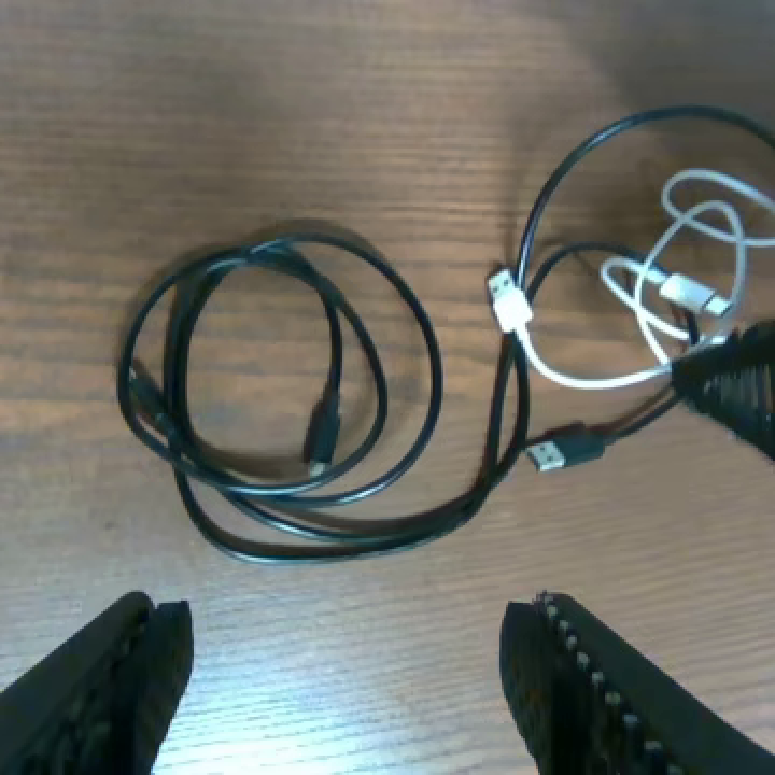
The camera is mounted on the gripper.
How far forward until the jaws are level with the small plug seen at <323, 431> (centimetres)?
18.2 centimetres
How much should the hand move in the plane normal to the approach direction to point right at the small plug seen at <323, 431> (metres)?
left: 0.010 metres and down: 0.072 metres
